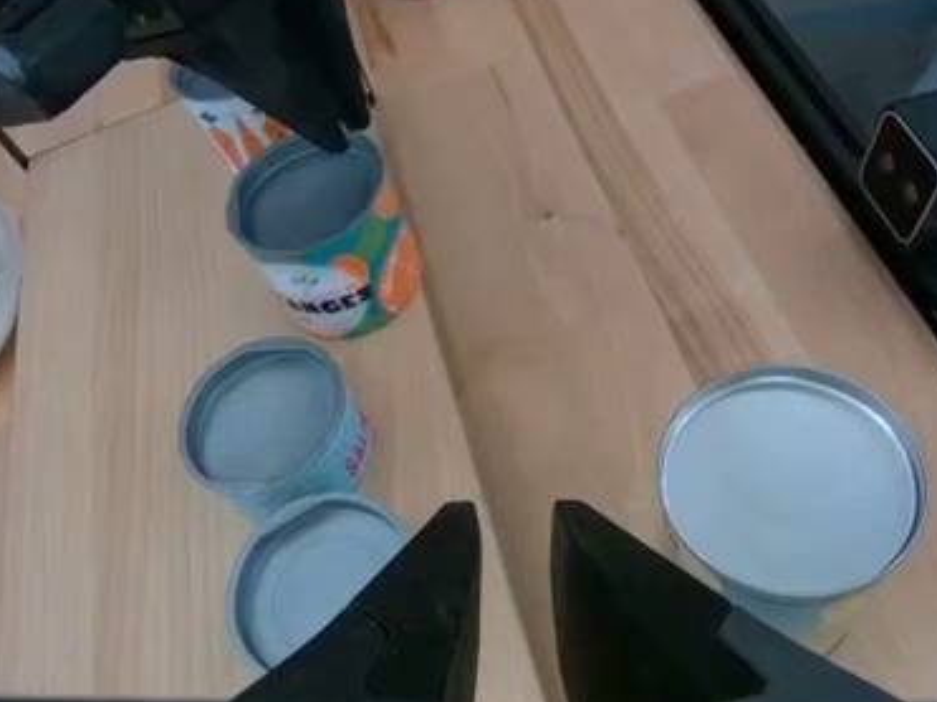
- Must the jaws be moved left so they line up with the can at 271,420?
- yes
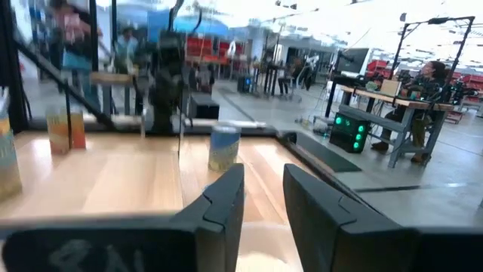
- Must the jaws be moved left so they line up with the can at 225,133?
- yes
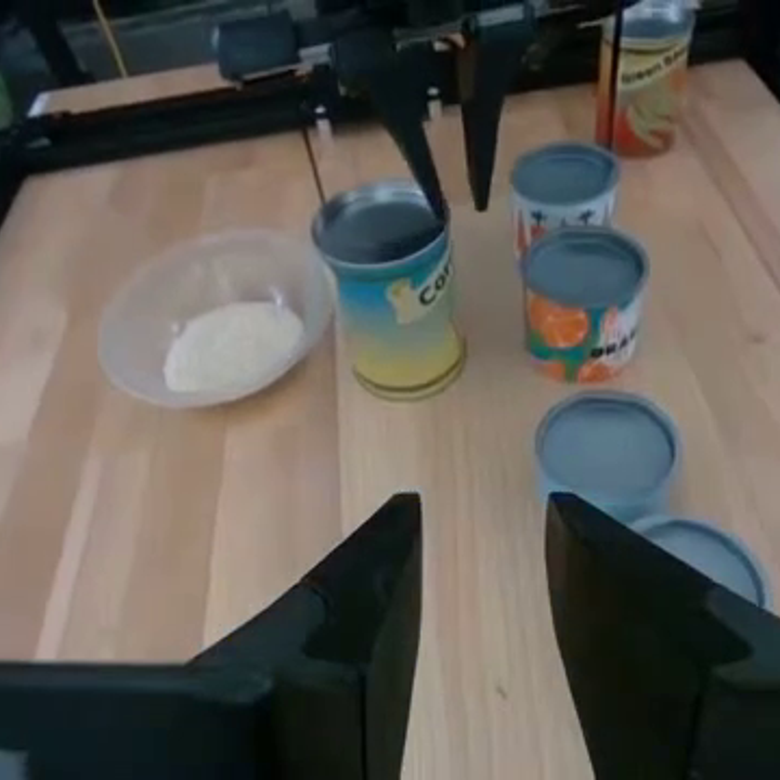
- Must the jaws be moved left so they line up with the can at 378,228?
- yes
